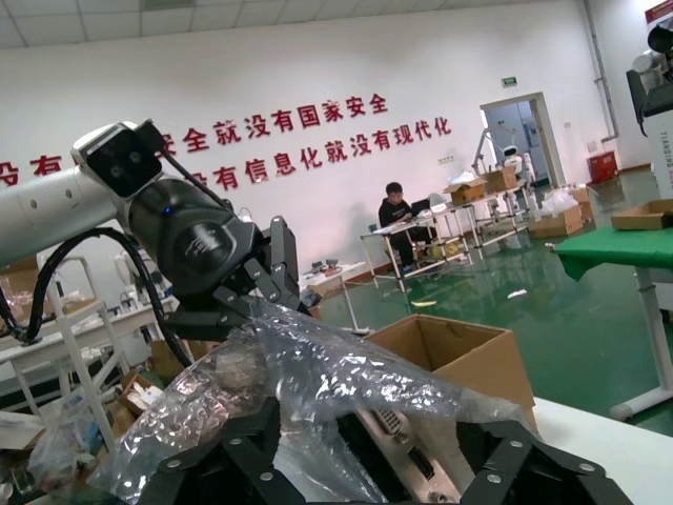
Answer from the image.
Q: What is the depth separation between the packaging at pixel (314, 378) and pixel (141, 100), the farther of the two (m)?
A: ~4.35m
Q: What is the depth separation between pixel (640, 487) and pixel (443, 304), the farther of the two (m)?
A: ~3.27m
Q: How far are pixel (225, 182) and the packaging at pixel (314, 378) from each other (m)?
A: ~4.93m
